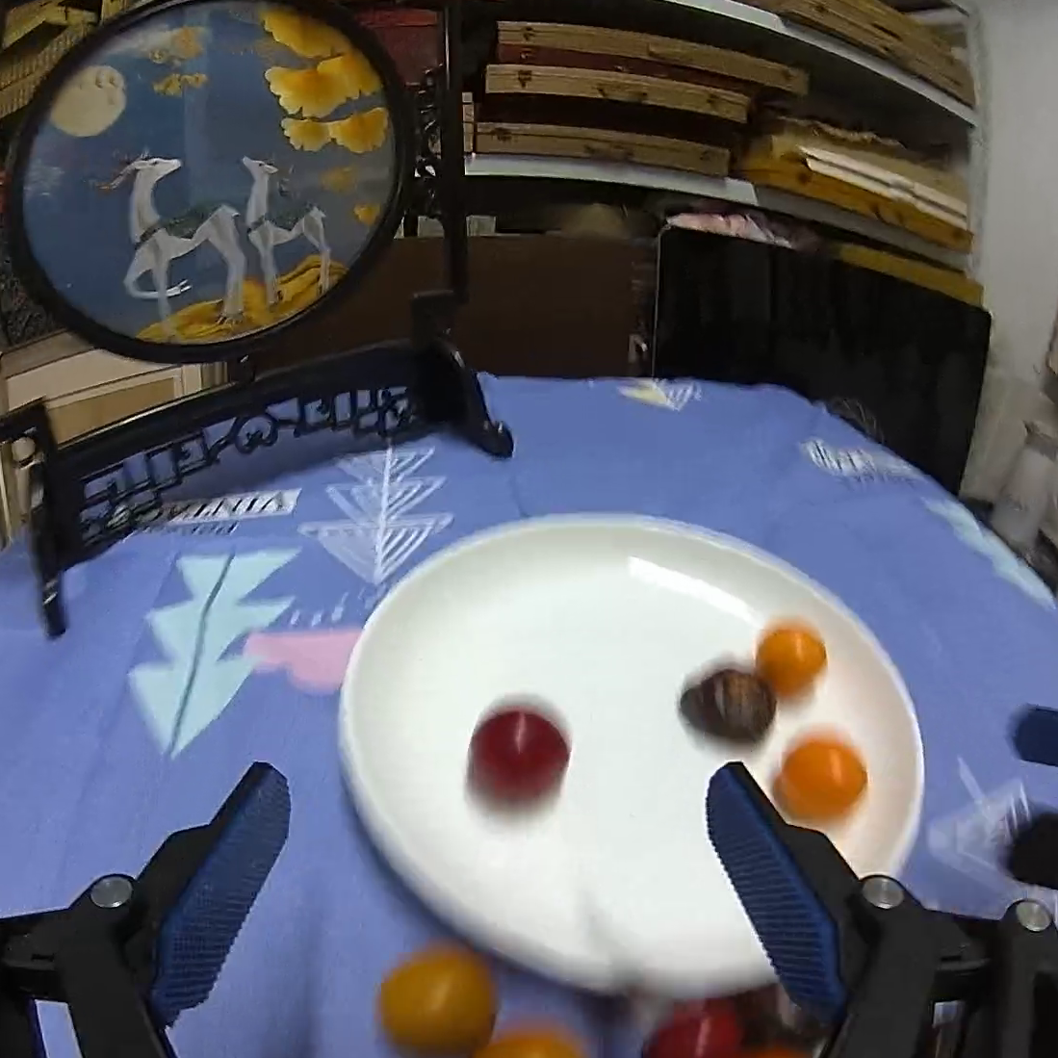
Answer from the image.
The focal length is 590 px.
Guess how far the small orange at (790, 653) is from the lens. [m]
Roughly 0.252 m
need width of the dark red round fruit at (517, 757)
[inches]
Roughly 1.4 in
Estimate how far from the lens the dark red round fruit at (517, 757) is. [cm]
Roughly 20.5 cm
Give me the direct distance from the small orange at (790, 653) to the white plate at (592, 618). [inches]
Roughly 4.2 in
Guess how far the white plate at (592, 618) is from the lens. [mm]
Roughly 312 mm
